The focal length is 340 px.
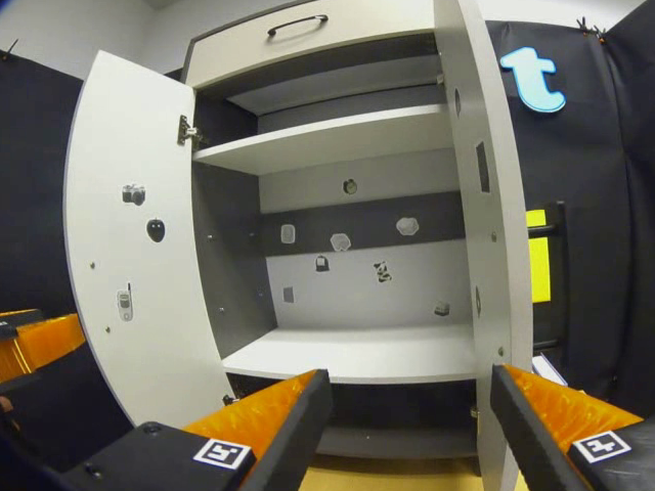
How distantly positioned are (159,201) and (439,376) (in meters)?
0.56

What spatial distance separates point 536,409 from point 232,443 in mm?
107

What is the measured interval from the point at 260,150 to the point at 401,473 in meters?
0.80

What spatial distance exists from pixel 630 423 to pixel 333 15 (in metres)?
0.69

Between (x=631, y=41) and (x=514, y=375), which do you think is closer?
(x=514, y=375)

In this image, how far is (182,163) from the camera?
56.3 centimetres

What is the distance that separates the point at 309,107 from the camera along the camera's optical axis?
31.04 inches

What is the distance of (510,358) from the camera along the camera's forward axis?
167 mm

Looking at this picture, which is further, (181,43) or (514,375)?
(181,43)

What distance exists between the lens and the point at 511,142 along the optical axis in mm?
158

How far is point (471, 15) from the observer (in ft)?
0.53

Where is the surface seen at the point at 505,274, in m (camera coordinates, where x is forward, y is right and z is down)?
(0.171, 0.103, 0.021)

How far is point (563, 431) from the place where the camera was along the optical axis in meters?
0.07

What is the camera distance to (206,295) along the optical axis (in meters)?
0.62

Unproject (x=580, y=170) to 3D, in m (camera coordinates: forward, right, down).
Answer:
(0.745, 0.752, -0.256)

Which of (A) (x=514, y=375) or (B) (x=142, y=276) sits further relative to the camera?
(B) (x=142, y=276)

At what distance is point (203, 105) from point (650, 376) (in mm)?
1538

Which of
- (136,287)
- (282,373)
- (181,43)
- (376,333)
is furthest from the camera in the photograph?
(181,43)

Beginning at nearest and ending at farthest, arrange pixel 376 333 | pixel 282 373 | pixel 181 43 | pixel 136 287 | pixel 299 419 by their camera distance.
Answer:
pixel 299 419, pixel 136 287, pixel 282 373, pixel 376 333, pixel 181 43

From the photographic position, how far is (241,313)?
718 millimetres

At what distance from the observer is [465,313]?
689 millimetres

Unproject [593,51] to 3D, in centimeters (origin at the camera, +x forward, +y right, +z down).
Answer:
(65.7, 87.6, -78.1)

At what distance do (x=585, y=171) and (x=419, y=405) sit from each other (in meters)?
0.90
